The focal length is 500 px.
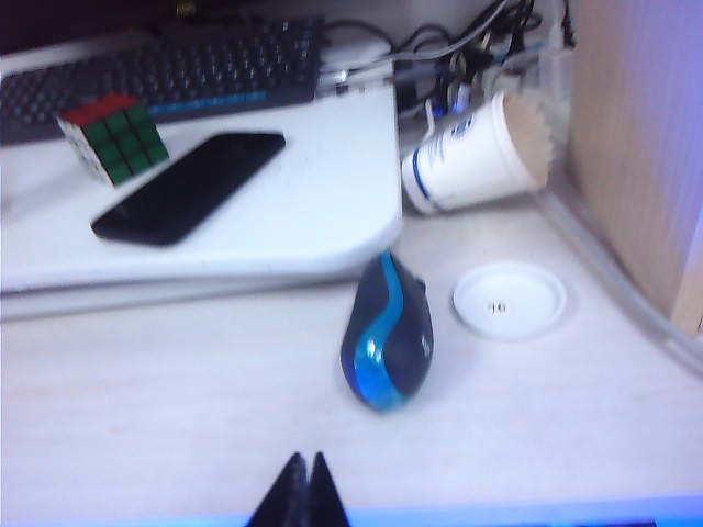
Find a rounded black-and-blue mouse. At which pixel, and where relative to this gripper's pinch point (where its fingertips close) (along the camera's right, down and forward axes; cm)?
[387, 332], offset (2.4, -0.2, 15.4)

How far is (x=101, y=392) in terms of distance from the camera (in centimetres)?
32.6

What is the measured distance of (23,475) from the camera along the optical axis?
286 millimetres

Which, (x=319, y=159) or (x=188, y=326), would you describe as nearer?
(x=188, y=326)

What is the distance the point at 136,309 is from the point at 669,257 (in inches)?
14.13

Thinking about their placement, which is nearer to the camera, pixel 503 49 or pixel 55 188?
pixel 55 188

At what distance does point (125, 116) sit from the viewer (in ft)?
1.392

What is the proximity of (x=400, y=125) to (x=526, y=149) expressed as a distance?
0.214 meters

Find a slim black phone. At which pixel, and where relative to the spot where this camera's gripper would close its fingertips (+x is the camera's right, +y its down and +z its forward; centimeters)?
(189, 187), offset (-12.0, -9.4, 28.8)

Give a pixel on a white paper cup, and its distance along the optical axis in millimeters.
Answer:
(478, 154), 345 millimeters

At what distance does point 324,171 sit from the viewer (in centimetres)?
38.4

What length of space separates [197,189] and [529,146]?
24.7 cm

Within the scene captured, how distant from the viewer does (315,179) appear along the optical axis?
14.85 inches

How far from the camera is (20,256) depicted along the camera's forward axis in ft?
1.238

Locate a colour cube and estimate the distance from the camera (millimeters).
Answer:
(111, 138), 421 millimeters

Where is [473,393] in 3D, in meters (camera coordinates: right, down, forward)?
(0.063, 0.072, 0.272)

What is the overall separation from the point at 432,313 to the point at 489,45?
0.371 metres

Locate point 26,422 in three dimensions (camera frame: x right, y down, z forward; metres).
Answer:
(-0.211, 0.102, 0.318)

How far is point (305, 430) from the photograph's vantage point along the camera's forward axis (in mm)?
274

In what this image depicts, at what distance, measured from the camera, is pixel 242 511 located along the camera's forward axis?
0.245m

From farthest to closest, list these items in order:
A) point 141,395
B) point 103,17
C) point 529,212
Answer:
point 103,17, point 529,212, point 141,395
